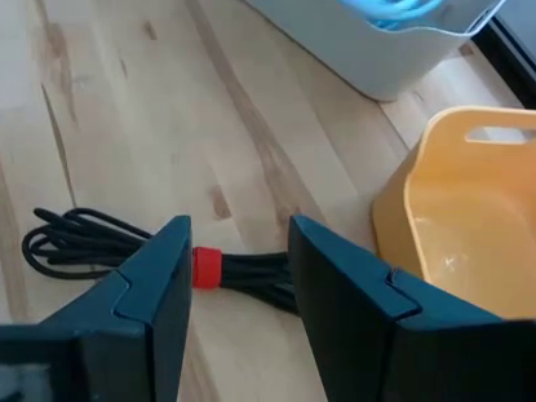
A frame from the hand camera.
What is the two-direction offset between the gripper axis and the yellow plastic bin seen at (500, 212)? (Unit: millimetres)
189 millimetres right, 74 millimetres down
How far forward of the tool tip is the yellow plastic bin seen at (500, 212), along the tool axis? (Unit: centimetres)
around 16.1 centimetres
